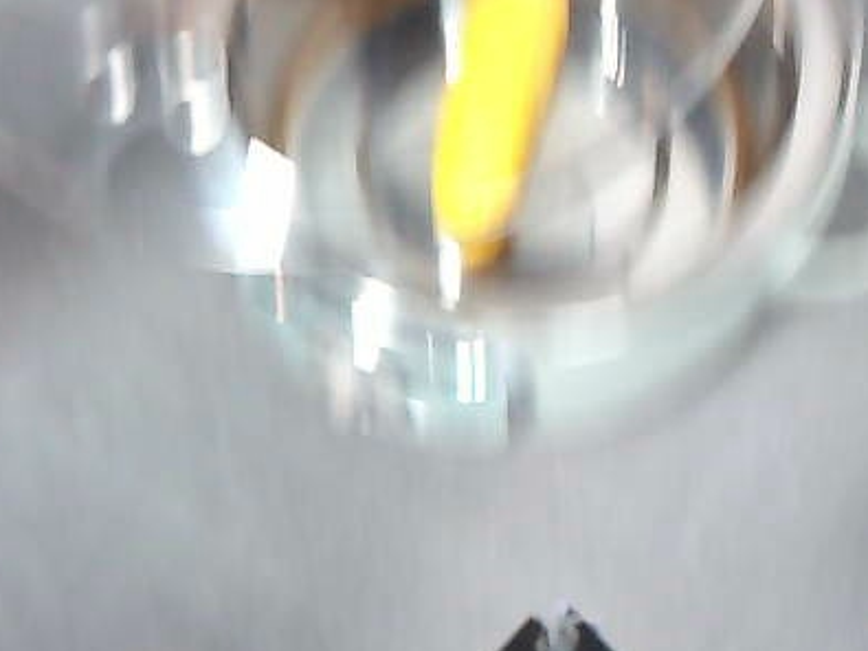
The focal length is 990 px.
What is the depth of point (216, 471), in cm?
43.6
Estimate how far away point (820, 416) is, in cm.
45.4
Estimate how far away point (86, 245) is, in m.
0.454
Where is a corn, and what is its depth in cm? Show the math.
Location: (497, 91)
Opposite edges: (442, 90), (547, 110)
Size in the image = √((547 − 442)² + (110 − 90)²) = 107 px
Physical size ≈ 4.4 cm
Distance from the camera = focal length × physical size / size in the image = 990 × 4.4 / 107 = 40.7 cm
